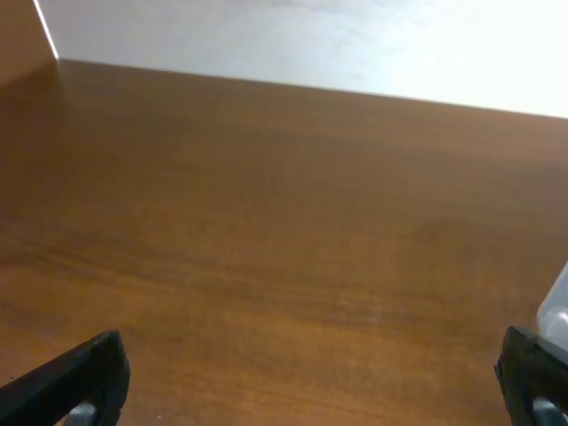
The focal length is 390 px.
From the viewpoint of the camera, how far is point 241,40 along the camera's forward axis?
591 mm

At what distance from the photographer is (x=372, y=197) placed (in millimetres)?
392

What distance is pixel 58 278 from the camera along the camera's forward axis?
320 mm

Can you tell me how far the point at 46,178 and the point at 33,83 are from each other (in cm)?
28.1

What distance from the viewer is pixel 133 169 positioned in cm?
43.4

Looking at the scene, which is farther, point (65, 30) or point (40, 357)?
point (65, 30)

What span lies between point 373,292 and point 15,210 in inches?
13.45

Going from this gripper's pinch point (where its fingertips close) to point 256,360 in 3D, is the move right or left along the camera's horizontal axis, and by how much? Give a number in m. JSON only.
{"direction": "left", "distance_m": 0.026}

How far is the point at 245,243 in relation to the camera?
0.344 m

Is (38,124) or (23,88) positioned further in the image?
(23,88)

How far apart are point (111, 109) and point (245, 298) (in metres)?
0.381

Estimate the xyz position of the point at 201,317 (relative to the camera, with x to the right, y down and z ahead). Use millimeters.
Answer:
(-59, 77, 287)

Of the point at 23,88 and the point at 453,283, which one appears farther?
the point at 23,88

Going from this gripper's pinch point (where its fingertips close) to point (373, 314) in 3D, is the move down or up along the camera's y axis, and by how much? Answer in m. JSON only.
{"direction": "down", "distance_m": 0.042}

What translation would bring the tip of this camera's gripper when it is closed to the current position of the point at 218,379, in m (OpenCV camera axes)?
(-0.049, 0.073, 0.156)

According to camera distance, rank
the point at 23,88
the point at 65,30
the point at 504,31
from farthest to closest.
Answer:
the point at 65,30 > the point at 23,88 > the point at 504,31

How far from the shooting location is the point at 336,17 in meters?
0.533

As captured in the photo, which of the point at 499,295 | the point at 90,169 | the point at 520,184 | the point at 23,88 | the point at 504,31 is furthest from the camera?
the point at 23,88

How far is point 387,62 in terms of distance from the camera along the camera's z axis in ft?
1.810

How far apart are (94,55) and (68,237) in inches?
17.61

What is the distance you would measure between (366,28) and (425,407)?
0.487 meters

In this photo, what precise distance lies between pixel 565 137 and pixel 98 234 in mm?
566

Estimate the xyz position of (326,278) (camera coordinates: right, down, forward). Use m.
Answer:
(0.035, 0.053, 0.311)

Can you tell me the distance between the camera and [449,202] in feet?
1.257

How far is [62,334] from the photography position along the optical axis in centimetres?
28.1

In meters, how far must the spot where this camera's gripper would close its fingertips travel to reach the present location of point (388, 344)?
0.192

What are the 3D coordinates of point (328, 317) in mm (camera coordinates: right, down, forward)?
(34, 78, 283)
